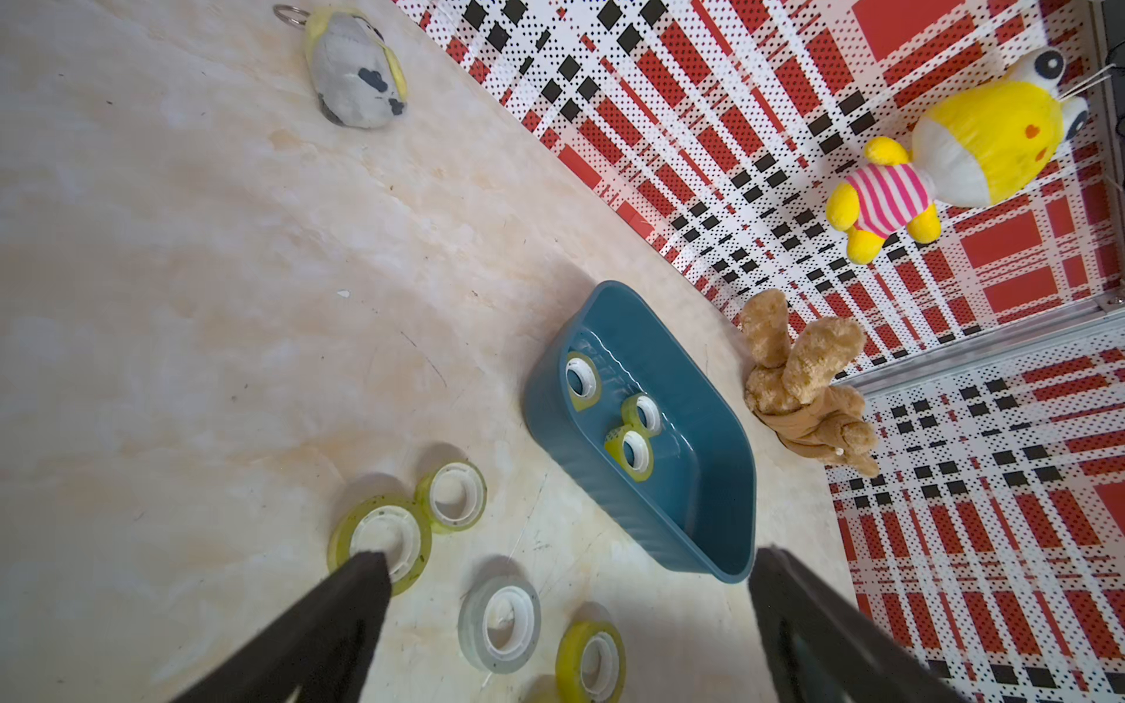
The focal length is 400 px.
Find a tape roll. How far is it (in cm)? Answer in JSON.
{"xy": [384, 525], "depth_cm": 22.4}
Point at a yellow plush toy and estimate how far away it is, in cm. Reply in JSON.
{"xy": [986, 140], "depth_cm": 37.1}
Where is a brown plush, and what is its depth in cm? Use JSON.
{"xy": [810, 411], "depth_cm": 55.4}
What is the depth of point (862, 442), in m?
0.52
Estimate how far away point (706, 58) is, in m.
0.45
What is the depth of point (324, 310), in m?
0.24
